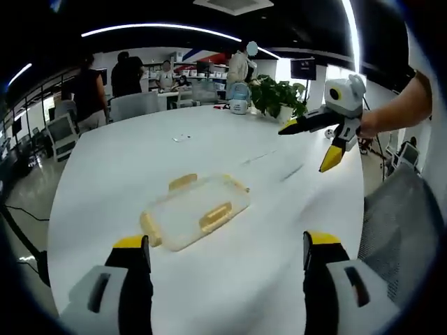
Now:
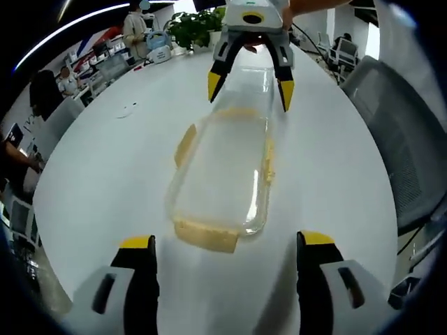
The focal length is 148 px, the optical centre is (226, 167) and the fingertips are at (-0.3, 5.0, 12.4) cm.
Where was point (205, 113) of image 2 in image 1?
[224, 171]
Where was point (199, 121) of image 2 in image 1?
[211, 174]
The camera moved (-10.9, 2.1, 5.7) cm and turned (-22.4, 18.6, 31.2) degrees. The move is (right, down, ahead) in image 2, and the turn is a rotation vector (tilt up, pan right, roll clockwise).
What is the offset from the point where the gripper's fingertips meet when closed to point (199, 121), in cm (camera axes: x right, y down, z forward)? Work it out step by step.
In image 1: (211, 174)
Lens distortion: small
With the camera's turn undone = (211, 174) rotated by (22.4, -18.6, -31.2) degrees = (149, 137)
Disparity in x = 149 - 199 = -50 px
Pixels from centre = 149 - 226 = -77 px
Depth = (focal length * move right - pixels from centre * move ahead) / disparity = (148 * (-10.9) - (-77) * 5.7) / (-50) = (-1613.2 - (-438.9)) / (-50) = -1174.3 / (-50) = 23.5 cm
Right of the camera ≈ -4.5 cm
Down from the camera ≈ -7.6 cm
Offset = (right, down, depth) - fingertips = (-4.5, -7.6, 23.5) - (-0.3, 5.0, 12.4) = (-4.2, -12.6, 11.1) cm
Between the fingers? no
